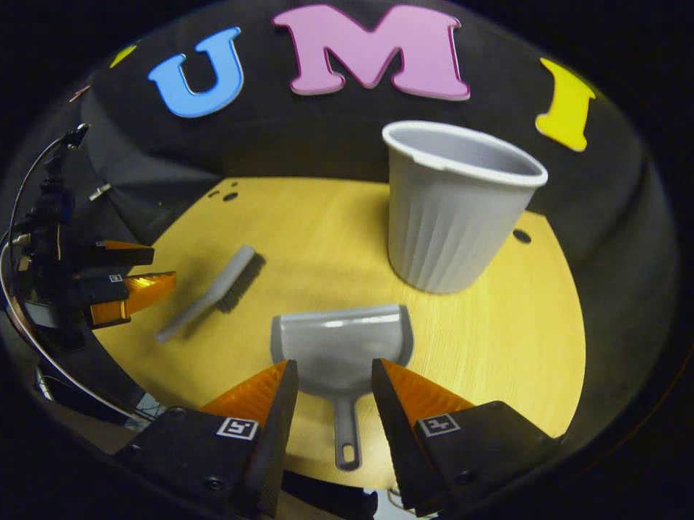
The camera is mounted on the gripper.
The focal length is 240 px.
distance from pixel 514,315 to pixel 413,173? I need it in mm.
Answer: 273
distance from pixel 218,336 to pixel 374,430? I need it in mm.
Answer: 247
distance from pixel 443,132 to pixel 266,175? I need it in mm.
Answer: 460
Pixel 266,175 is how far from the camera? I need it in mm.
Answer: 546
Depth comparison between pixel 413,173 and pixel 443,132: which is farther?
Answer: pixel 443,132
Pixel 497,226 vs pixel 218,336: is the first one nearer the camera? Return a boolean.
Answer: True
